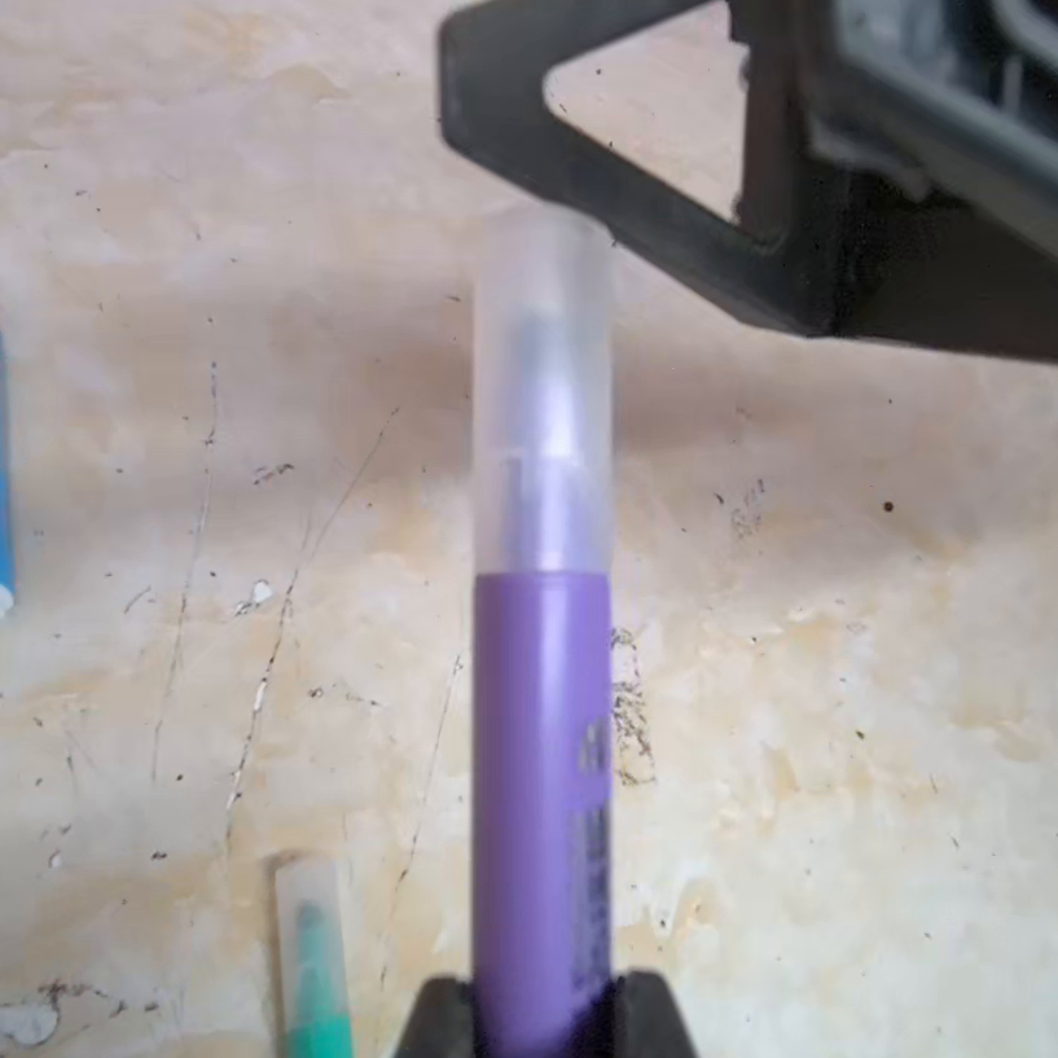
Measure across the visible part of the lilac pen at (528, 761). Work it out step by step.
Physical size: about 1.3 cm
Endpoints: (473, 761), (609, 761)
Apparent size = 609 - 473 = 136 px
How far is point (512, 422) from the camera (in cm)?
9.1
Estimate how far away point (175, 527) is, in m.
0.269
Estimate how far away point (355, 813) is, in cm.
24.5
